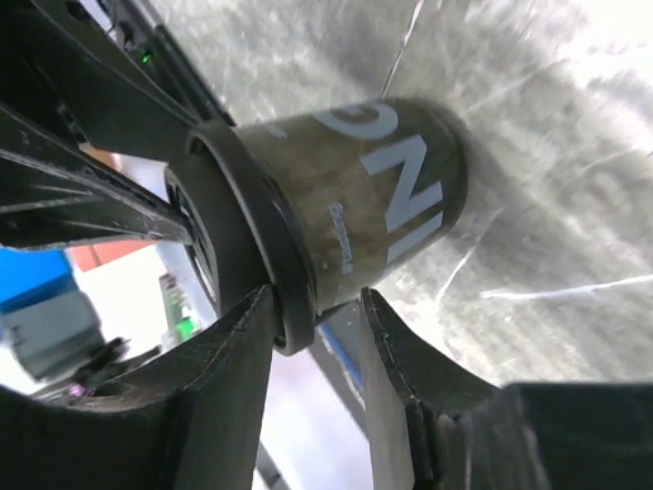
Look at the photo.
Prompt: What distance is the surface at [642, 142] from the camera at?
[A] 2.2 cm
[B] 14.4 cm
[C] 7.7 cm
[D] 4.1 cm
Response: [B] 14.4 cm

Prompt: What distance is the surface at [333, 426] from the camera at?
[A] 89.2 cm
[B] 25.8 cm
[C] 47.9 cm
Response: [C] 47.9 cm

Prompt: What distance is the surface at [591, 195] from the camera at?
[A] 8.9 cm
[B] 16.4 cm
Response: [B] 16.4 cm

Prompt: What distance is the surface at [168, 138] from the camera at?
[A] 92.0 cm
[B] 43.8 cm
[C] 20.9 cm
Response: [C] 20.9 cm

